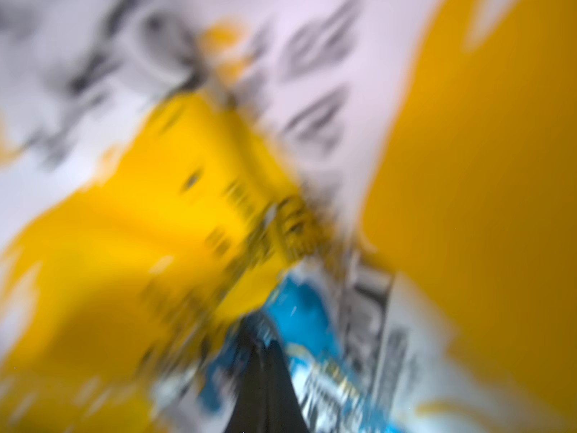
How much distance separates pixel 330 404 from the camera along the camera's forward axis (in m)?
0.109

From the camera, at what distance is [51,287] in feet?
0.197

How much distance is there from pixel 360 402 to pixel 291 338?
41mm

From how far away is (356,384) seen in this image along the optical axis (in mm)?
105

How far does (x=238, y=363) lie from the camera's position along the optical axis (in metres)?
0.093

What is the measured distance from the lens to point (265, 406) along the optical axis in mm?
63

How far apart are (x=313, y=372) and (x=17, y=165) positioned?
119mm

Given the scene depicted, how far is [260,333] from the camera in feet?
0.316

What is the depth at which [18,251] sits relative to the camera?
55 millimetres

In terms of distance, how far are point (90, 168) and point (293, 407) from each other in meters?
0.078

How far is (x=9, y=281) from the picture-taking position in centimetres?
5.5

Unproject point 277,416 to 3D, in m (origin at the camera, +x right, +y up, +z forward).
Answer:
(-0.003, -0.046, 0.060)

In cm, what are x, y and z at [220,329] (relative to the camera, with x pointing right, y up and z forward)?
(-2.6, -3.9, 8.9)

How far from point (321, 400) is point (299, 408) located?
0.054 meters

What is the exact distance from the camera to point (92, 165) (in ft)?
0.193

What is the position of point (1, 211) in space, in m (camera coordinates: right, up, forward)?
(-0.069, 0.001, 0.052)
